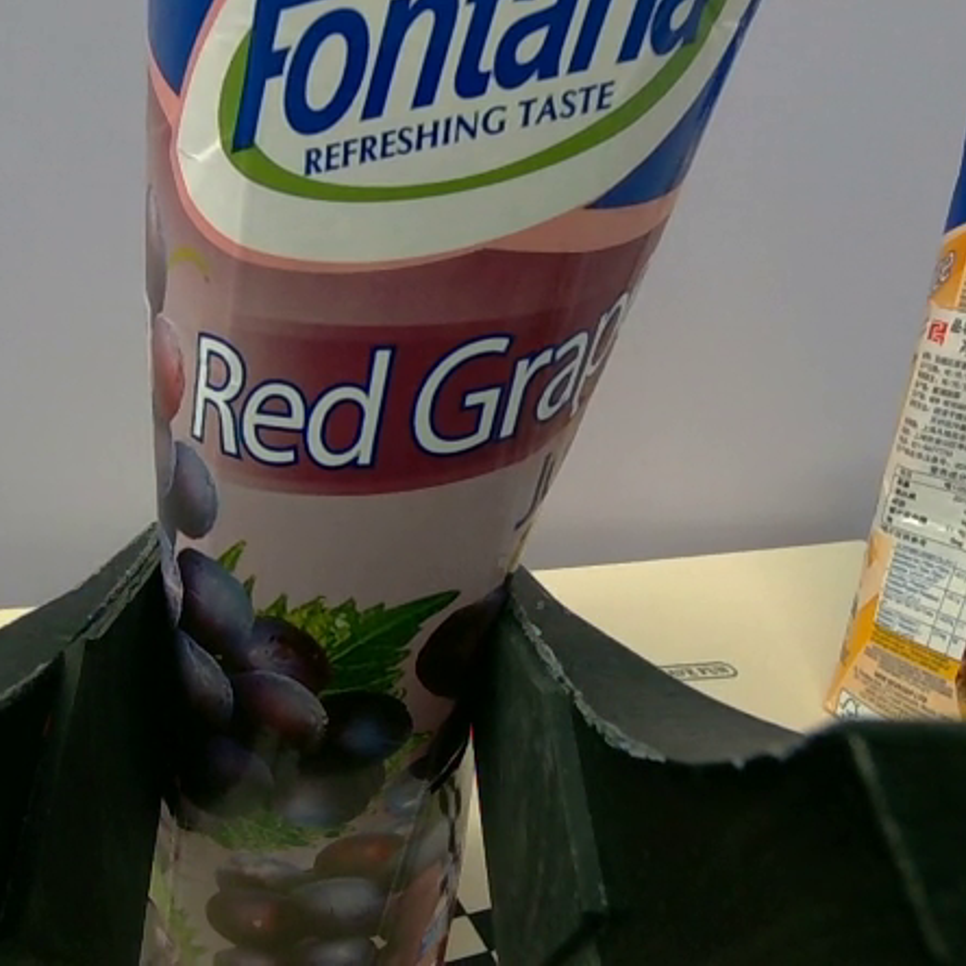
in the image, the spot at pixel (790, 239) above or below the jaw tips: above
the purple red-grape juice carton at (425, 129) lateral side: right
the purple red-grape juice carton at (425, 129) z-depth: 73 mm
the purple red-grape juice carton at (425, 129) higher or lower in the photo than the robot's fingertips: higher
